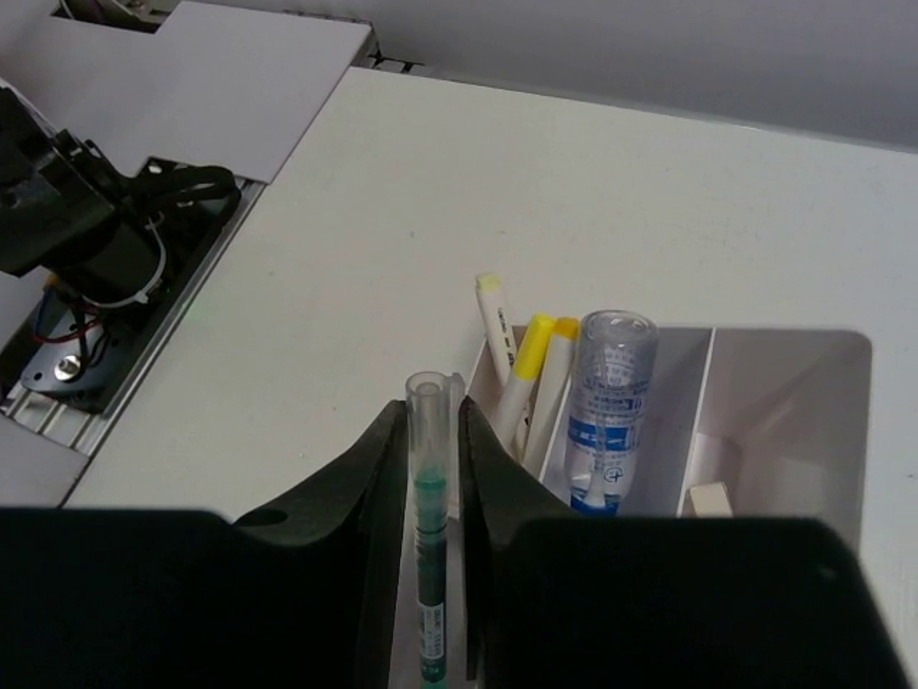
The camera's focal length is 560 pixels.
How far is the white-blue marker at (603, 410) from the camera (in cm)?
23.0
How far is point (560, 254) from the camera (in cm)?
38.0
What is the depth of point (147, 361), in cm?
38.6
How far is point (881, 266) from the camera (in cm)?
34.4
